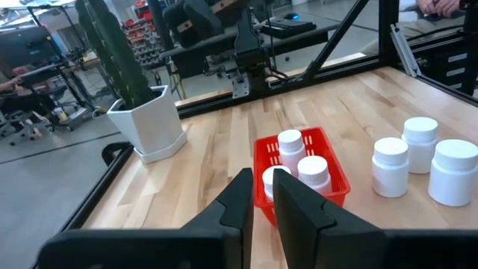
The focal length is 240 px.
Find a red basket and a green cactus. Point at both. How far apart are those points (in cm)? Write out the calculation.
Red basket: at (317, 145), depth ≈ 39.1 cm
Green cactus: at (98, 22), depth ≈ 45.6 cm
Difference across the image ≈ 45.8 cm
Depth difference = 45.6 − 39.1 = 6.5 cm
Total distance = √(difference across the image² + depth difference²) = √(45.8² + 6.5²) = 46.3 cm
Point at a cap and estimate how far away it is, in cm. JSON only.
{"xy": [390, 146], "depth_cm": 29.2}
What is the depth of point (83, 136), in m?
3.316
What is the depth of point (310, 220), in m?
0.063
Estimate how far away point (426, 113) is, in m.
0.436
